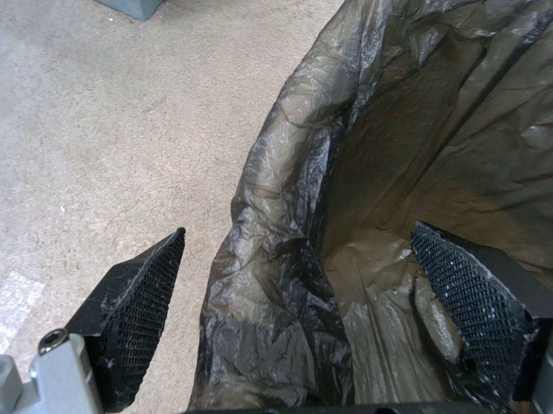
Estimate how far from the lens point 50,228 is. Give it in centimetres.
36.6 cm

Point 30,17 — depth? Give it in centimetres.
48.6 cm

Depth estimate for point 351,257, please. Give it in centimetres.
31.8 cm

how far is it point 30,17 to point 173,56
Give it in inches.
10.4 in

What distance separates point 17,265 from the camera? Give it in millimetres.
349 mm

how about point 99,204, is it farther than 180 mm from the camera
Yes

